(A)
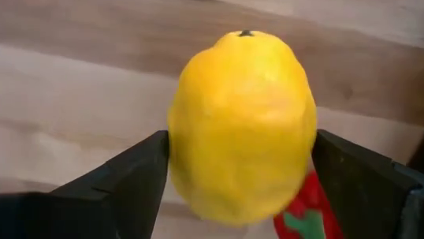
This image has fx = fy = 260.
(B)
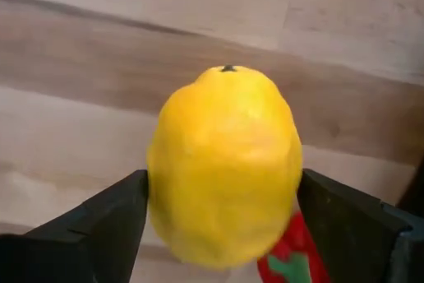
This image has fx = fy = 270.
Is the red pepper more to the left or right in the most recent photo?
Right
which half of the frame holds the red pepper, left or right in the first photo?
Right
